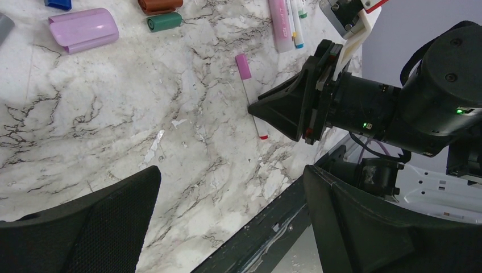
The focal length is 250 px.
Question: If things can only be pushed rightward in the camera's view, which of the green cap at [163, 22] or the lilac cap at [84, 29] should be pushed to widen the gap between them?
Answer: The green cap.

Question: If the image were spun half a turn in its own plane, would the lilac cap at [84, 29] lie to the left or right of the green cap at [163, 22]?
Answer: Right.

